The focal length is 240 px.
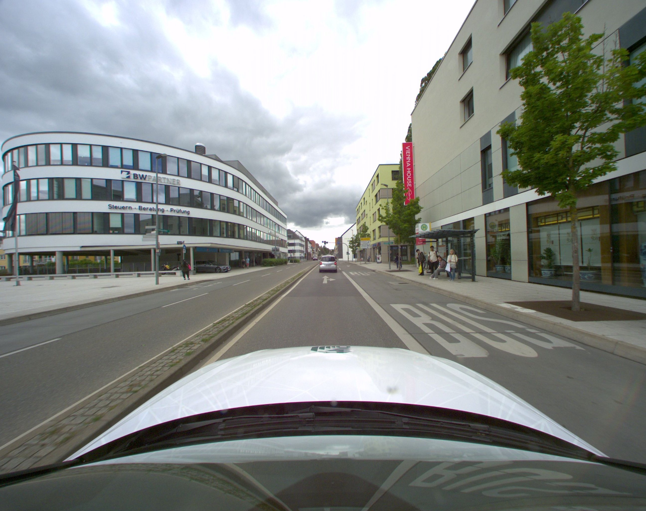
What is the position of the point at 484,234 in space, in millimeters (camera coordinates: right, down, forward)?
(8559, -1066, 13146)

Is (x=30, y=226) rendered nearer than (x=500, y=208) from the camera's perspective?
No

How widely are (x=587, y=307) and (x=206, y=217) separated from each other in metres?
35.6

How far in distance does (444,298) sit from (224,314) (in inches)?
280

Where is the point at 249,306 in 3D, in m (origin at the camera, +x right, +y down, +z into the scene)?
(-2.22, 1.46, 6.87)

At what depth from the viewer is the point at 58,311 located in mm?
7986

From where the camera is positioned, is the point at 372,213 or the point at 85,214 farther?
the point at 372,213

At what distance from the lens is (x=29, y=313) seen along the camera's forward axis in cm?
750

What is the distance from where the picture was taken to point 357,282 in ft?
45.4

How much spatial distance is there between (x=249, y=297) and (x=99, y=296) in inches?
296

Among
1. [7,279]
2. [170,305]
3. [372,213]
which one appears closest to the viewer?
[170,305]

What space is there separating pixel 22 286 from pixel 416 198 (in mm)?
29643

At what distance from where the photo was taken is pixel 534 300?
6929 mm

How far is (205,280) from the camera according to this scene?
58.6 feet

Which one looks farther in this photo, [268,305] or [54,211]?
[54,211]

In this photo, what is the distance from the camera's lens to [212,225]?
115 ft

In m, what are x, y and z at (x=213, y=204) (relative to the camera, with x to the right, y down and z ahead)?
(-16.26, -6.95, 34.53)

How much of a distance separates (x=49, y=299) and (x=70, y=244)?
2197 cm

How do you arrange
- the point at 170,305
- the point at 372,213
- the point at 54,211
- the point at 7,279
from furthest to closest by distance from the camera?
the point at 372,213
the point at 54,211
the point at 7,279
the point at 170,305

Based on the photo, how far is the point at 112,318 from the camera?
6778mm

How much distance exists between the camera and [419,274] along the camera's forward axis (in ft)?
51.1

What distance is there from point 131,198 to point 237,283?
22135 millimetres

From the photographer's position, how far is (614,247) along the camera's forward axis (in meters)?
7.32
